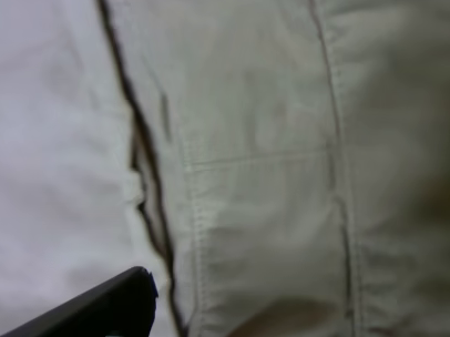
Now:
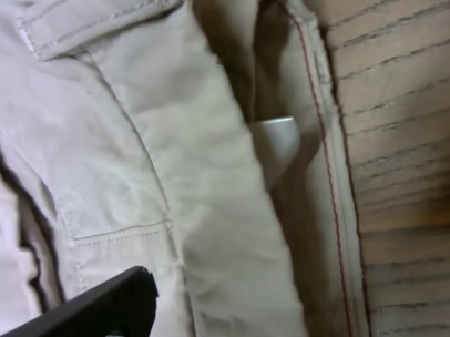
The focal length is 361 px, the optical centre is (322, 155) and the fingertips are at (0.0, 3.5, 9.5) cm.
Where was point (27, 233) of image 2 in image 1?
[137, 153]
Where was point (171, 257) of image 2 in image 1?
[327, 188]
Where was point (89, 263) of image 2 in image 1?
[209, 191]
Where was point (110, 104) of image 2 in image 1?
[297, 3]
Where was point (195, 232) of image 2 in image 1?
[370, 159]
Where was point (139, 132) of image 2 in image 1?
[325, 40]
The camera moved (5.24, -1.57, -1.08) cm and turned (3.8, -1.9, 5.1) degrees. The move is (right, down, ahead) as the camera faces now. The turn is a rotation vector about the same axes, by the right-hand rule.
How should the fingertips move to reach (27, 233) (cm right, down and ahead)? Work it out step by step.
In image 1: (137, 153)
Lens distortion: small
Corrected for the turn = (137, 153) rotated by (-3.8, 1.9, -5.1) degrees = (153, 193)
Shift in x = 153 − 27 = 126 px
Pixels from centre = 153 − 322 = -169 px
Depth = (focal length × move right − pixels from centre × move ahead) ÷ shift = (361 × 5.24 − (-169) × (-1.08)) ÷ 126 = (1891.64 − 182.52) ÷ 126 = 1709.12 ÷ 126 = 13.6 cm
Right of the camera ≈ -11.3 cm
Down from the camera ≈ 3.0 cm
Offset = (right, down, depth) − fingertips = (-11.3, 3.0, 13.6) − (0.0, 3.5, 9.5) = (-11.3, -0.5, 4.1) cm
Between the fingers? no
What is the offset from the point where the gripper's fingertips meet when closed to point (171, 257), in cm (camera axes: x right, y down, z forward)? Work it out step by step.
In image 1: (327, 188)
Lens distortion: small
Corrected for the turn = (327, 188) rotated by (-3.8, 1.9, -5.1) degrees = (343, 211)
Shift in x = 343 − 171 = 172 px
Pixels from centre = 343 − 322 = 21 px
Depth = (focal length × move right − pixels from centre × move ahead) ÷ shift = (361 × 5.24 − 21 × (-1.08)) ÷ 172 = (1891.64 − (-22.68)) ÷ 172 = 1914.32 ÷ 172 = 11.1 cm
Right of the camera = (x − centre x) × depth ÷ focal length = (171 − 322) × 11.1 ÷ 361 = -4.6 cm
Down from the camera = (y − centre y) × depth ÷ focal length = (257 − 155) × 11.1 ÷ 361 = 3.1 cm
Offset = (right, down, depth) − fingertips = (-4.6, 3.1, 11.1) − (0.0, 3.5, 9.5) = (-4.6, -0.4, 1.6) cm
Between the fingers? no
